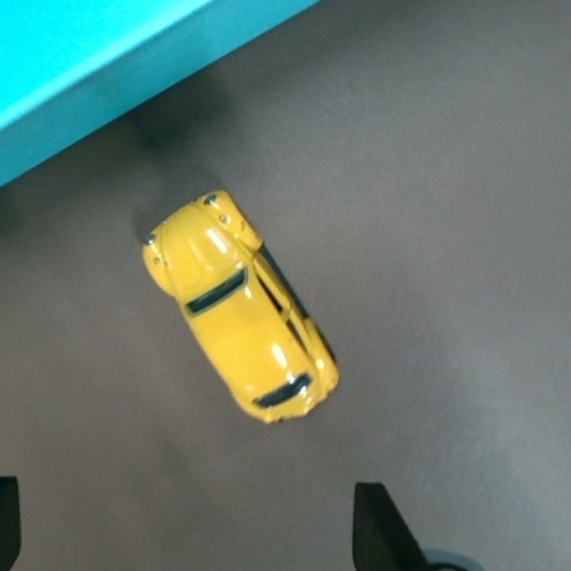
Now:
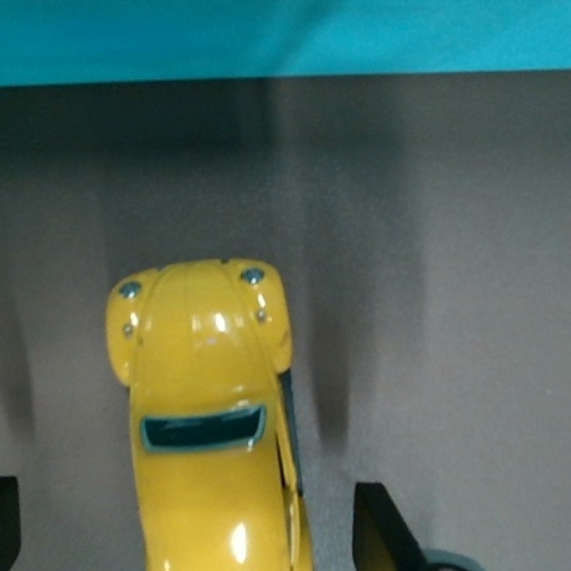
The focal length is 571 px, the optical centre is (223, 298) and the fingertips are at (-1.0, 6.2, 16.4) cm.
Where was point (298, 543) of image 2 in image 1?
[306, 336]
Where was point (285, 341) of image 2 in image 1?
[244, 227]
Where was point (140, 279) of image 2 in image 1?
[154, 232]
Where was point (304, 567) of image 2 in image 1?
[318, 347]
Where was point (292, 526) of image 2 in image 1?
[296, 326]
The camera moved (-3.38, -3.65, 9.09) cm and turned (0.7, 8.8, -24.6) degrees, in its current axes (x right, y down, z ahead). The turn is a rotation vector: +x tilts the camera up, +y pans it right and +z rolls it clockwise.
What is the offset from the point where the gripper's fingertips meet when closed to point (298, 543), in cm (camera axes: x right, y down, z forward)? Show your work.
In image 1: (306, 336)
Lens distortion: small
Corrected for the turn = (306, 336) rotated by (-0.7, -8.8, 24.6) degrees = (196, 355)
Disparity in y = 355 − 543 = -188 px
Pixels from centre = 355 − 298 = 57 px
Depth = (focal length × move down − pixels from centre × move ahead) / disparity = (571 × (-3.65) − 57 × 9.09) / (-188) = (-2084.15 − 518.13) / (-188) = -2602.28 / (-188) = 13.8 cm
Right of the camera = (x − centre x) × depth / focal length = (298 − 223) × 13.8 / 571 = 1.8 cm
Down from the camera = (y − centre y) × depth / focal length = (543 − 298) × 13.8 / 571 = 5.9 cm
Offset = (right, down, depth) − fingertips = (1.8, 5.9, 13.8) − (-1.0, 6.2, 16.4) = (2.8, -0.3, -2.6) cm
Between the fingers? maybe
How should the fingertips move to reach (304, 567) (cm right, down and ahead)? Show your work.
In image 1: (318, 347)
Lens distortion: small
Corrected for the turn = (318, 347) rotated by (-0.7, -8.8, 24.6) degrees = (202, 370)
Disparity in y = 370 − 567 = -197 px
Pixels from centre = 370 − 298 = 72 px
Depth = (focal length × move down − pixels from centre × move ahead) / disparity = (571 × (-3.65) − 72 × 9.09) / (-197) = (-2084.15 − 654.48) / (-197) = -2738.63 / (-197) = 13.9 cm
Right of the camera = (x − centre x) × depth / focal length = (304 − 223) × 13.9 / 571 = 2.0 cm
Down from the camera = (y − centre y) × depth / focal length = (567 − 298) × 13.9 / 571 = 6.5 cm
Offset = (right, down, depth) − fingertips = (2.0, 6.5, 13.9) − (-1.0, 6.2, 16.4) = (3.0, 0.3, -2.5) cm
Between the fingers? maybe
